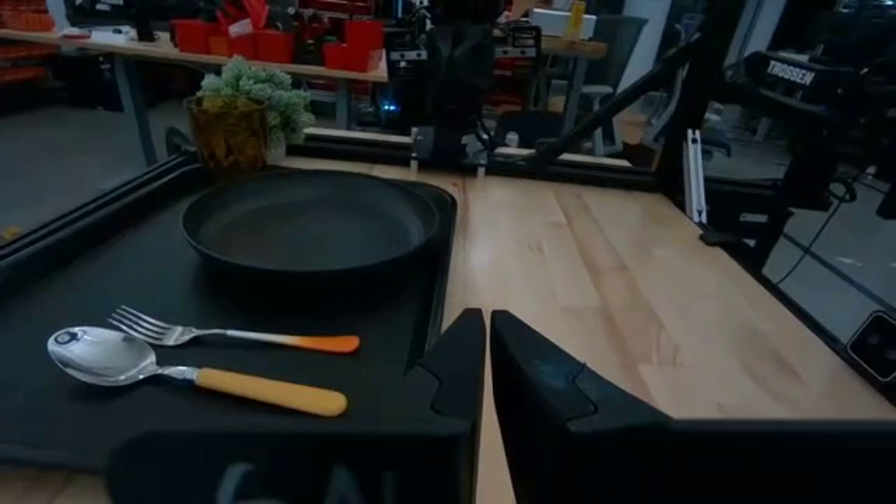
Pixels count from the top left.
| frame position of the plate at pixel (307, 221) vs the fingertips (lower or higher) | Higher. |
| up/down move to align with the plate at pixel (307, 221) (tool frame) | Down: 8.2 cm. |
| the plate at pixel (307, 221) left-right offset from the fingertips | Left: 17.4 cm. |
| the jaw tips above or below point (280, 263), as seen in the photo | Below. |
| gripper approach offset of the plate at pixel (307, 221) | 39.5 cm. |
